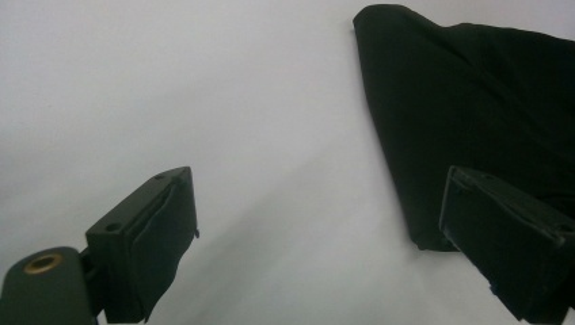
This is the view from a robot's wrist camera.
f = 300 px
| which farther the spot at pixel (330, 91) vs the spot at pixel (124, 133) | the spot at pixel (330, 91) |
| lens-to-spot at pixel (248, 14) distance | 23.1 cm |
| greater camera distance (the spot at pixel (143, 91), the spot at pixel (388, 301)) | the spot at pixel (143, 91) |
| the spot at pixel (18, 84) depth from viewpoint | 16.1 cm |
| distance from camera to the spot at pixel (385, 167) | 18.1 cm |
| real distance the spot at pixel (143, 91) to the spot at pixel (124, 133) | 3.1 cm |
